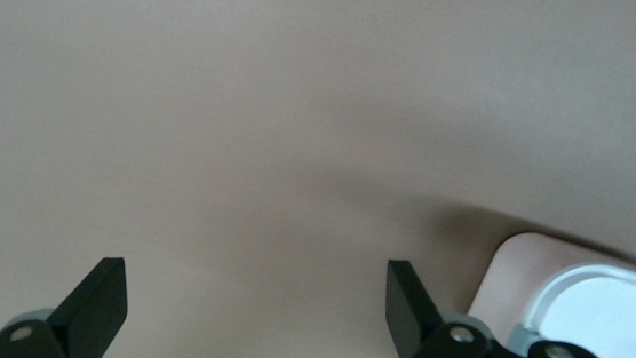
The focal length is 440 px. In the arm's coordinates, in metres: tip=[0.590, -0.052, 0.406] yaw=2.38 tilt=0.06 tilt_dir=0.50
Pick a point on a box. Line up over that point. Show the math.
Box: at (602, 294)
Where the gripper would land: (281, 118)
Error right in the picture ~ 0.319 m
Error up in the picture ~ -0.159 m
Picture right, in the arm's axes = (cos(yaw), sin(yaw)) = (cos(2.38), sin(2.38)) = (-0.724, 0.690)
Picture up, in the arm's axes = (-sin(yaw), cos(yaw)) = (-0.690, -0.724)
Move = error right * picture right + error up * picture up = 0.319 * (-0.724, 0.690) + (-0.159) * (-0.690, -0.724) = (-0.121, 0.335) m
New position = tip + move = (0.590, -0.052) + (-0.121, 0.335) = (0.469, 0.283) m
Length of the move = sqrt((-0.121)**2 + 0.335**2) = 0.356 m
Lined up already (within 0.02 m)? 0.356 >= 0.02, so no
